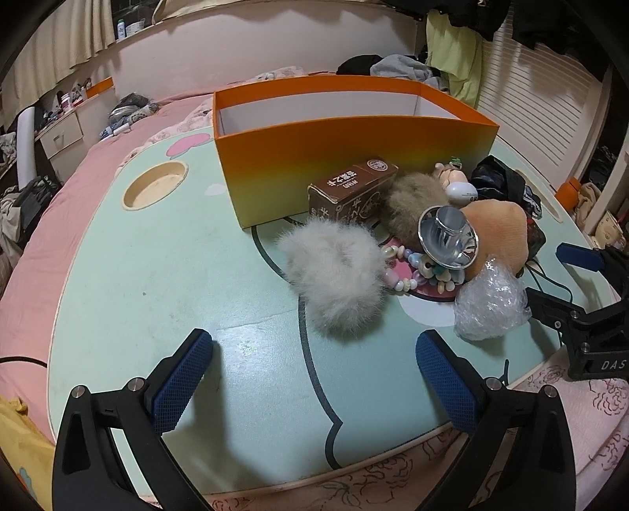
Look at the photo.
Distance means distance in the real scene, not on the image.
Q: Tell me how far it is between the point at 438,243 and the point at 339,475.
A: about 11.9 centimetres
Q: Range to the point at 219,193?
A: about 18.4 centimetres
Q: What's the range from the camera to the point at 451,278?
A: about 12.0 centimetres
Q: Figure out whether the point at 342,239 or the point at 339,475 is nearer the camera.
A: the point at 339,475
Q: Distance from camera to the point at 438,243: does it exceed 6 centimetres?
A: yes
Q: Who is nearer to the camera, the point at 217,458 or the point at 468,318?
A: the point at 217,458
Q: how far is the point at 342,239 from the point at 219,193 in real life
A: about 12.3 centimetres
Q: Please estimate how far the point at 468,318 lies from the point at 451,278.
A: about 2.5 centimetres
